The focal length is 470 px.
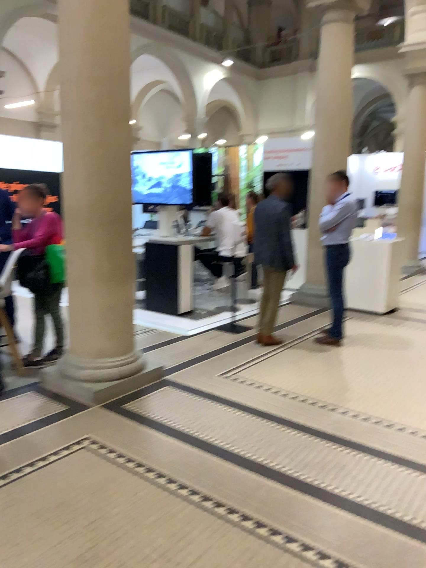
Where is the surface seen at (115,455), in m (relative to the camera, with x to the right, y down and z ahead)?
(-0.58, 1.02, 2.80)

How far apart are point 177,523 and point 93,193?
7.47 ft

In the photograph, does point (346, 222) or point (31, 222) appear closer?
point (31, 222)

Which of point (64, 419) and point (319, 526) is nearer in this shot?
point (319, 526)

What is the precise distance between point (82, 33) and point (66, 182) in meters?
1.03

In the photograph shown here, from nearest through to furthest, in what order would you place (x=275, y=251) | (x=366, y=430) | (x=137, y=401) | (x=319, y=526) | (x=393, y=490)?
(x=319, y=526), (x=393, y=490), (x=366, y=430), (x=137, y=401), (x=275, y=251)

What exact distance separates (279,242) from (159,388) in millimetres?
1902

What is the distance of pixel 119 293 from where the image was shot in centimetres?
373

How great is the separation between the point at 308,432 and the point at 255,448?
43 cm

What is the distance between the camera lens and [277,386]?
12.9 ft

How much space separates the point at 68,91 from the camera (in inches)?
131

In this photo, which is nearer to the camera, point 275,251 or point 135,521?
point 135,521

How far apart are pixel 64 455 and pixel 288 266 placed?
2.84 meters

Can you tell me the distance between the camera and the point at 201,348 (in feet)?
15.8

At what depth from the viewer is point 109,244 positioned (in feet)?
11.8

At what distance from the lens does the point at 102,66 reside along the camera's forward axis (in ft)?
11.0

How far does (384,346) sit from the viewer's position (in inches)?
194

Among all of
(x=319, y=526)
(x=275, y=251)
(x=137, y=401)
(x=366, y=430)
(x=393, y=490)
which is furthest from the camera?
(x=275, y=251)

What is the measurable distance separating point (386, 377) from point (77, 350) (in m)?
2.62

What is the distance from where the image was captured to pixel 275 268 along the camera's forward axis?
4766mm

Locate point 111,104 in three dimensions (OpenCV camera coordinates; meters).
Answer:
(-0.75, -1.29, 3.42)

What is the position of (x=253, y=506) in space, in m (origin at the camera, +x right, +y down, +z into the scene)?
(0.20, 1.12, 2.37)

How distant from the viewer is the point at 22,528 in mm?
2184
